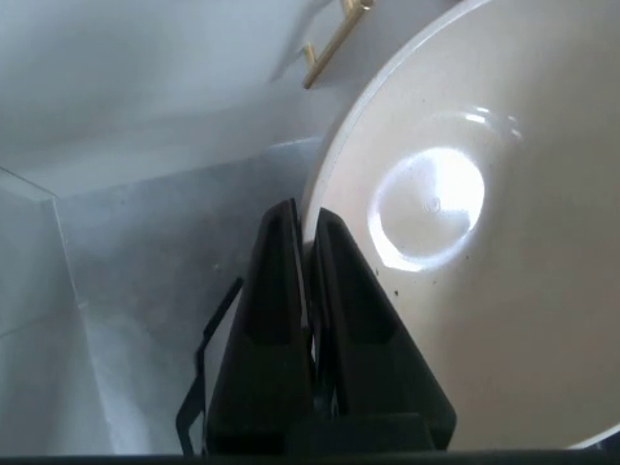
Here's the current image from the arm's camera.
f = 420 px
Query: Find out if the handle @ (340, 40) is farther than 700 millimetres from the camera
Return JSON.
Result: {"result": false}
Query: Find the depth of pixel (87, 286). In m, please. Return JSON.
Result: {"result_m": 0.840}
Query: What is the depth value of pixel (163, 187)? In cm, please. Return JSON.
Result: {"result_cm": 90.0}
